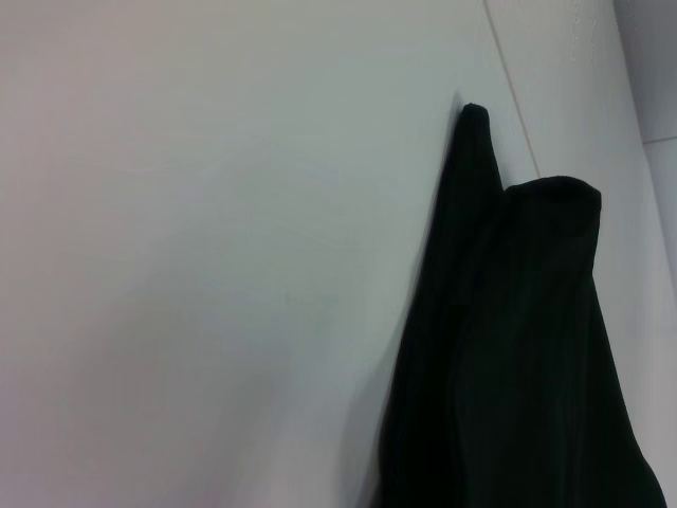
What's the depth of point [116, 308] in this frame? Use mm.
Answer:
120 millimeters
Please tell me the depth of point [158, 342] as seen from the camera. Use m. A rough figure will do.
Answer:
0.13 meters
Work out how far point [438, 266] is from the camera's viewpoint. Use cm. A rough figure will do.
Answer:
25 centimeters
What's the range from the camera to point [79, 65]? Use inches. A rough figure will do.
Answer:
5 inches
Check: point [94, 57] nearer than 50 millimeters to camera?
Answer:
No
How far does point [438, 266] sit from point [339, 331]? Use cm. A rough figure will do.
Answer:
7 centimeters
